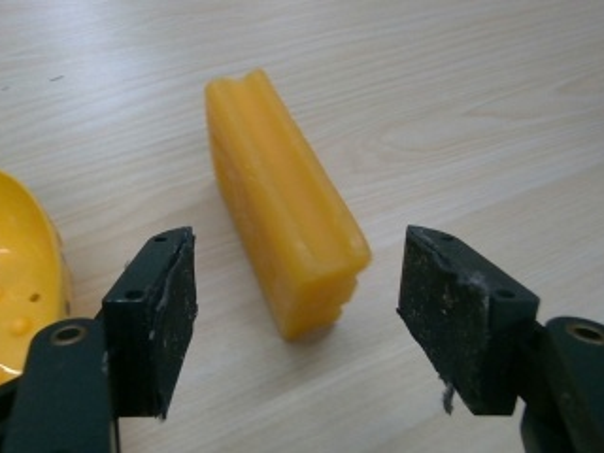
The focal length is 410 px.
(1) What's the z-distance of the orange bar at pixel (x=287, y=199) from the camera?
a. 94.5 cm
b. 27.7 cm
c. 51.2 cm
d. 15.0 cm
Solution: d.
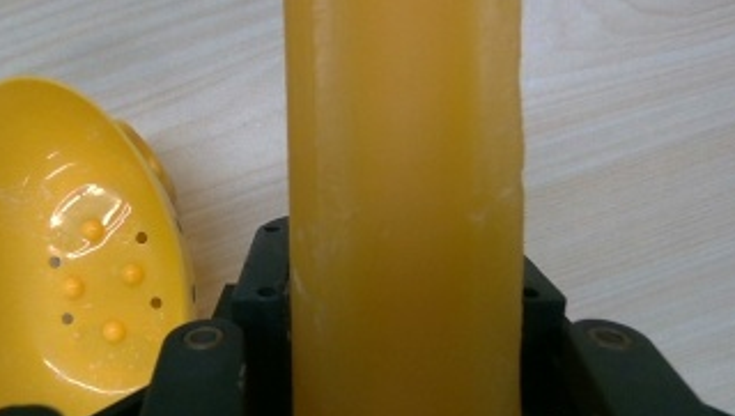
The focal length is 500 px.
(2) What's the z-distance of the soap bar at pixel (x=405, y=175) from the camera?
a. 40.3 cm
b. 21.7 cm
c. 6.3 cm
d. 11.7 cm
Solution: c.
